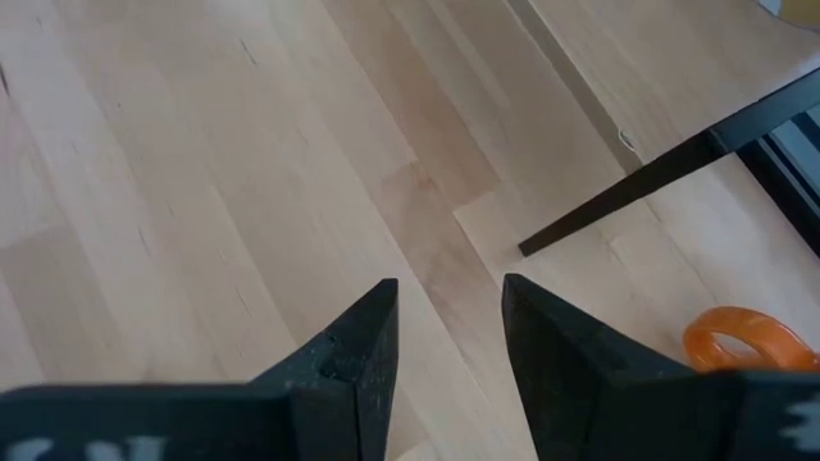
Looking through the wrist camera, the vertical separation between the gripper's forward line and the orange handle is 9.2 centimeters down.
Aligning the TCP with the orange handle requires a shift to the right.
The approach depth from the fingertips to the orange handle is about 10.0 centimeters.
